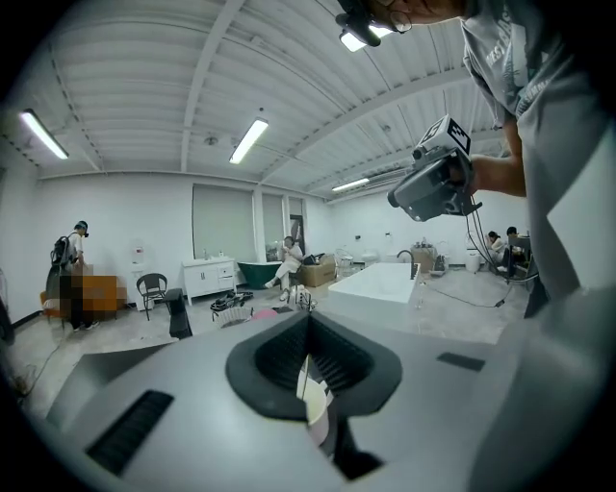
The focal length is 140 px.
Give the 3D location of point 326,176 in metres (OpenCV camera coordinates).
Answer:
(0.533, -1.937, 3.999)

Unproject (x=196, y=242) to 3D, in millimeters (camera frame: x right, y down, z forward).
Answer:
(-2451, -5, 2760)

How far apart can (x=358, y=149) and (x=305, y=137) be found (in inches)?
45.61

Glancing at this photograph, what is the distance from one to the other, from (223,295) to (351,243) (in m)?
4.369

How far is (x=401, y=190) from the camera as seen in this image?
7.41 inches

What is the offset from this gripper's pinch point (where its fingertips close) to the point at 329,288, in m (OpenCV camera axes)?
(0.197, 0.390, 1.251)

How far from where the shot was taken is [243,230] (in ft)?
11.699

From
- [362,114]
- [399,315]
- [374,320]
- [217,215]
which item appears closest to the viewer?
[399,315]

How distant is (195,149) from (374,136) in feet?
10.773

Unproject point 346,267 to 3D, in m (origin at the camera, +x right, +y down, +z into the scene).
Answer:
(1.295, 0.833, 4.766)

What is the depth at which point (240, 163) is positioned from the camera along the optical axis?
2856 mm

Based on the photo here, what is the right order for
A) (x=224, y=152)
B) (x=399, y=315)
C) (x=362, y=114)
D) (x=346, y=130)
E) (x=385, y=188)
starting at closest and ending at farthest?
(x=399, y=315), (x=362, y=114), (x=346, y=130), (x=224, y=152), (x=385, y=188)

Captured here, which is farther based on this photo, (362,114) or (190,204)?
(190,204)

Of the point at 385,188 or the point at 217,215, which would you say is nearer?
the point at 217,215

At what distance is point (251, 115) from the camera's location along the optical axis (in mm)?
1583

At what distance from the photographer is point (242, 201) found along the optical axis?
3.574 metres

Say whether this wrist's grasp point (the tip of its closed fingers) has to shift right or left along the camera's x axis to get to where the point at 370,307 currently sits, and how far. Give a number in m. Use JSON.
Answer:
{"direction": "right", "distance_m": 0.483}

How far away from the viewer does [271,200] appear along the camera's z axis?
420.7cm

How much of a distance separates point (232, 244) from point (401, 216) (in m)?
4.830

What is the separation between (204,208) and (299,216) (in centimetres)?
296.7

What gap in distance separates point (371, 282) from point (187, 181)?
3.929 metres

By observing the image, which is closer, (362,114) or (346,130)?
(362,114)

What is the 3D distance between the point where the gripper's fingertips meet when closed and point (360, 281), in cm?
155.8

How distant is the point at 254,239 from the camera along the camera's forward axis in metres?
3.763

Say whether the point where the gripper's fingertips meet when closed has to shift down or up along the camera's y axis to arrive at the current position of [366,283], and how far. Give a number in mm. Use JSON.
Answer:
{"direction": "down", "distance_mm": 365}

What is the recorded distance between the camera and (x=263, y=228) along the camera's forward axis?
3.787m

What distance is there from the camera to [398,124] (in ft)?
5.878
